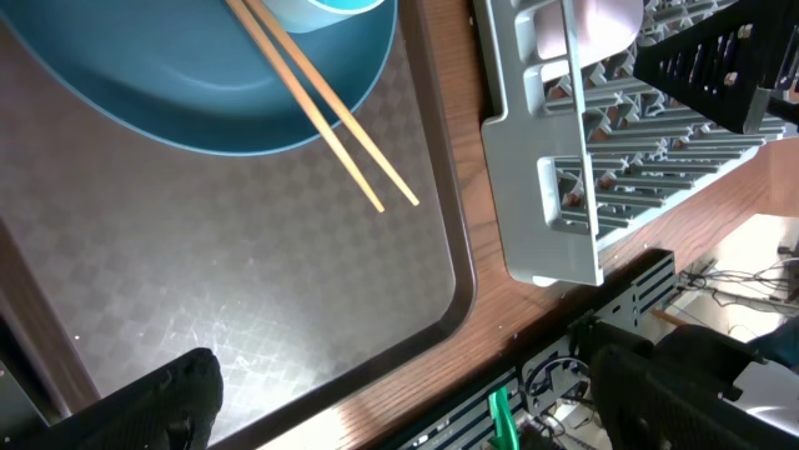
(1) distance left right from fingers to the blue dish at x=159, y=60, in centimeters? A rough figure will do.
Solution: Left by 14 cm.
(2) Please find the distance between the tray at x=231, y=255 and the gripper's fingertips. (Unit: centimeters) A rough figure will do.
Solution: 21 cm.
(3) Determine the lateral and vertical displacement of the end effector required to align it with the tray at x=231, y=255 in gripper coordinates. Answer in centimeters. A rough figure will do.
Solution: Left by 12 cm and down by 7 cm.
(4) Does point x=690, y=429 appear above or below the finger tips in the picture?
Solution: Below.
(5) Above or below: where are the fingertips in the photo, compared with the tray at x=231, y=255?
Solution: Below.
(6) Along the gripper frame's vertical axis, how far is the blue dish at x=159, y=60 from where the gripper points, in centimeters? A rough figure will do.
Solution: Up by 6 cm.
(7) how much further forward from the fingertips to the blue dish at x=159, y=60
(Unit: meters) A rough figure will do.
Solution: 0.18 m.
